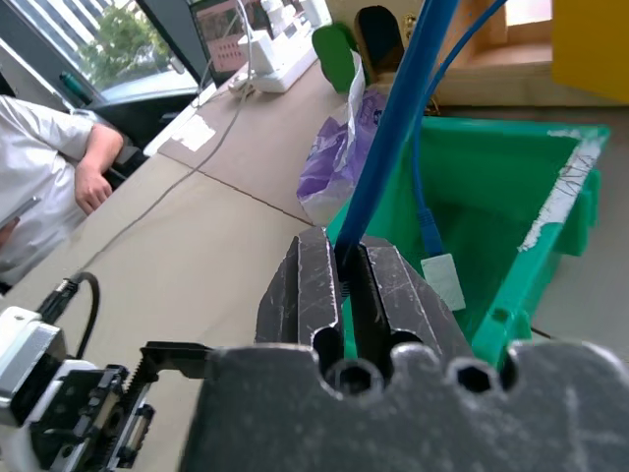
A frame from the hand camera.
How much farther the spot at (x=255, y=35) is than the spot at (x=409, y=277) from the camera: 20.1in.
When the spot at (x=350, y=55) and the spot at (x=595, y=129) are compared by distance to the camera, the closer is the spot at (x=595, y=129).
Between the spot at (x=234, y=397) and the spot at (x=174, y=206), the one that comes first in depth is the spot at (x=234, y=397).
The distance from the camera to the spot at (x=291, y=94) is 24.6in.
